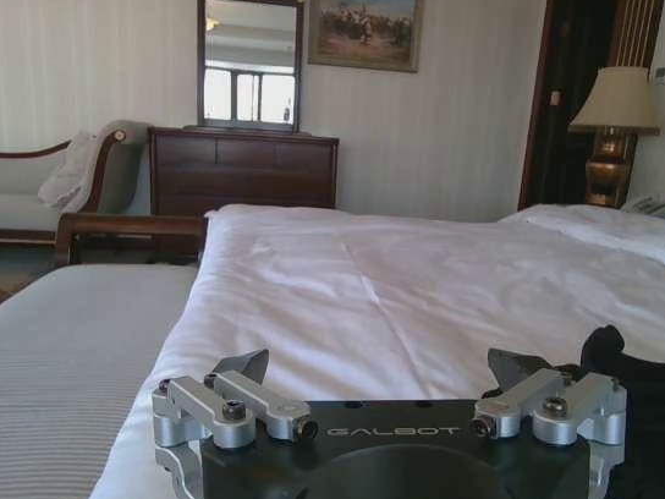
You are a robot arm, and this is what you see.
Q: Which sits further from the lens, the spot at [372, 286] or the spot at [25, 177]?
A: spot at [25, 177]
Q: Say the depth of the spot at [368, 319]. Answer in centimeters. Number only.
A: 67.7
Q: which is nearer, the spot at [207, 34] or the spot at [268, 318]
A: spot at [268, 318]
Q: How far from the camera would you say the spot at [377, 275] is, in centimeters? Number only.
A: 89.2
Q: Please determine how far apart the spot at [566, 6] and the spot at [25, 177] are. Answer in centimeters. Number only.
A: 387.6
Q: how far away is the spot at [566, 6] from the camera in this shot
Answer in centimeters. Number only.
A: 335.2
